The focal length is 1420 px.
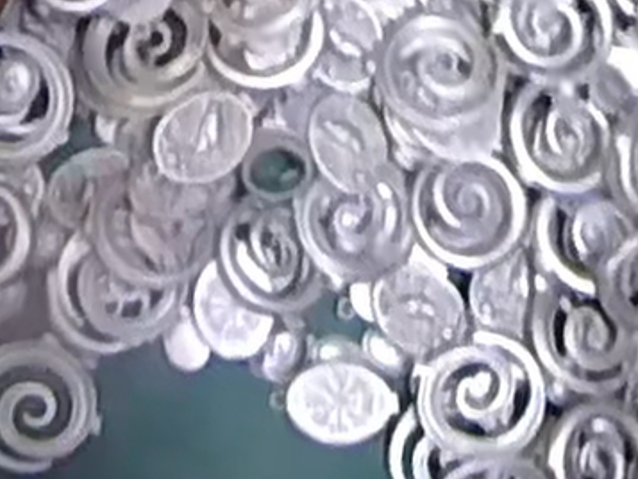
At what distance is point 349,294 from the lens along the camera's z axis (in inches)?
17.84

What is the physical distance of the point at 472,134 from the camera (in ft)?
1.466

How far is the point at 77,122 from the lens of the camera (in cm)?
43.9

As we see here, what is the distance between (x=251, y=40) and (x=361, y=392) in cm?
11.5

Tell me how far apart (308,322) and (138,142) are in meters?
0.078

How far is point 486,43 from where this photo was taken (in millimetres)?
449

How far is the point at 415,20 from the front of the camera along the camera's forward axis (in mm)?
450

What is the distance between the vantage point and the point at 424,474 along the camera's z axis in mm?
459

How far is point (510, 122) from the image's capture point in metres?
0.456

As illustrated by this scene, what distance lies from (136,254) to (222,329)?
0.035 m

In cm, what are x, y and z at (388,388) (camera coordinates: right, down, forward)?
(2.2, 4.7, 45.0)

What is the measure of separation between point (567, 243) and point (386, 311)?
0.201 feet

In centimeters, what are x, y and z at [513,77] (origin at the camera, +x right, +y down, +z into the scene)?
(6.1, -5.1, 45.5)

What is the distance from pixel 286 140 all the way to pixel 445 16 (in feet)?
0.209

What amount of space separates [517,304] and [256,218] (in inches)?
3.50

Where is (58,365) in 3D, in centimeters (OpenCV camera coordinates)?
(-8.0, 3.9, 43.5)

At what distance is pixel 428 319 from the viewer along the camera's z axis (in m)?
0.456

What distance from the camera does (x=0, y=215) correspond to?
16.88 inches
